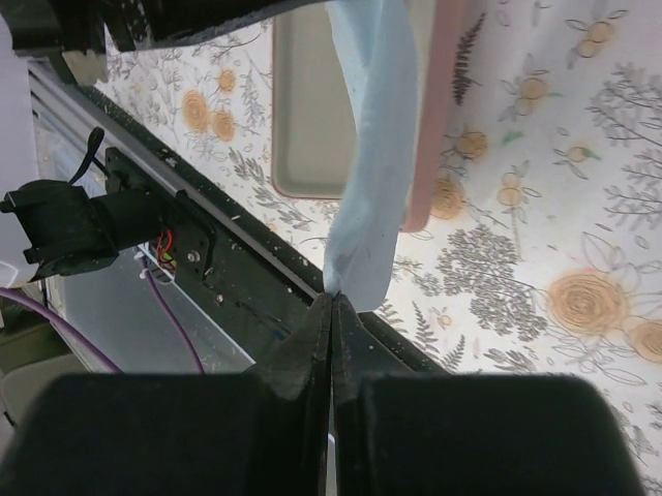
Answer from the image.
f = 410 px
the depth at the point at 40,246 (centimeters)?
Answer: Around 34.9 centimeters.
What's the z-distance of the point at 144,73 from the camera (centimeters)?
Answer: Estimated at 41.3 centimeters.
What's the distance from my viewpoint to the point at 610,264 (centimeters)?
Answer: Depth: 22.4 centimeters.
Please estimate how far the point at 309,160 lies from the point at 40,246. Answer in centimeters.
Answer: It comes to 25.6 centimeters.
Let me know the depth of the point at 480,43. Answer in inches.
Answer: Roughly 8.9 inches.
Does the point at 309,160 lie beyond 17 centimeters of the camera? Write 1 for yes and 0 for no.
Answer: 1
